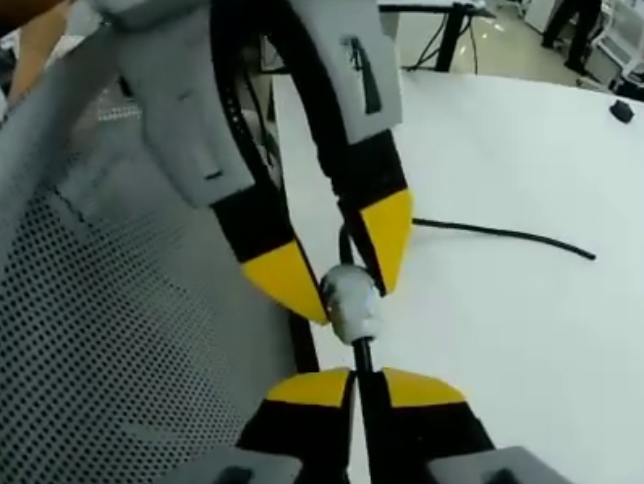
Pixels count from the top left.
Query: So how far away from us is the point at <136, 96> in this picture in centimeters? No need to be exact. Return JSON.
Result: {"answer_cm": 7}
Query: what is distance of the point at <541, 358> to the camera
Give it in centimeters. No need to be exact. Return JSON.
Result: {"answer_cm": 26}
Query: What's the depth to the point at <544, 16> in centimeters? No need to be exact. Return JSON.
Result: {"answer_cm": 262}
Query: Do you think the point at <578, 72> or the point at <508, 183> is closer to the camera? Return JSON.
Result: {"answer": "point at <508, 183>"}
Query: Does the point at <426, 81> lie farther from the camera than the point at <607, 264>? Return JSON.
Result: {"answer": true}
